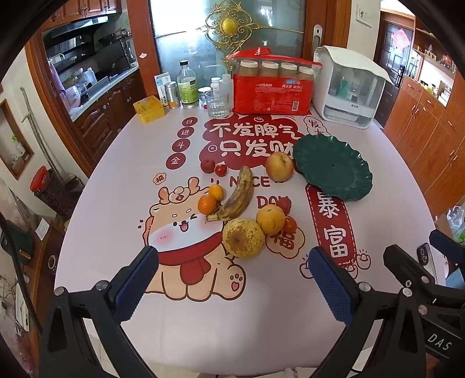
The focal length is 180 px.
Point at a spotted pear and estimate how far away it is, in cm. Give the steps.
Location: (243, 238)
Opposite edges: (222, 237), (264, 237)
Span in the image = 264 - 222 = 42 px
Real span ≈ 6.8 cm
Depth = focal length · real span / span in the image = 180 · 6.8 / 42 = 29.1 cm
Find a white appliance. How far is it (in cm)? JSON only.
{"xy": [346, 87], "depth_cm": 45.1}
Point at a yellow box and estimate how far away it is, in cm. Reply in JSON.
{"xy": [149, 109], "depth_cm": 57.5}
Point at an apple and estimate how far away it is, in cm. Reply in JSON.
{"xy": [280, 166], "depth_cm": 36.5}
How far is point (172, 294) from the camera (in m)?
0.270
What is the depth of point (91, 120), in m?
1.032
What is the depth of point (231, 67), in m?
0.573
